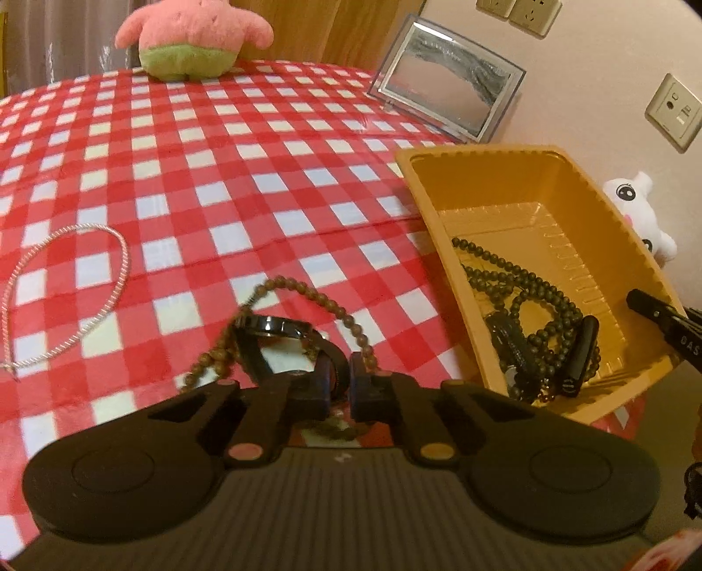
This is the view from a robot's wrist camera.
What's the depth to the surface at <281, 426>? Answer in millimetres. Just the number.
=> 74
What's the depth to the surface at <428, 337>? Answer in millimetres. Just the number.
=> 235
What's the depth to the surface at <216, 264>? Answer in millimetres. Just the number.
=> 220
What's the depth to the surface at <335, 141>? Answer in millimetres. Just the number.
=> 373
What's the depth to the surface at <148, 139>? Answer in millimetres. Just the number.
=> 283
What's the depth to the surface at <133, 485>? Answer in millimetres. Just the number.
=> 43
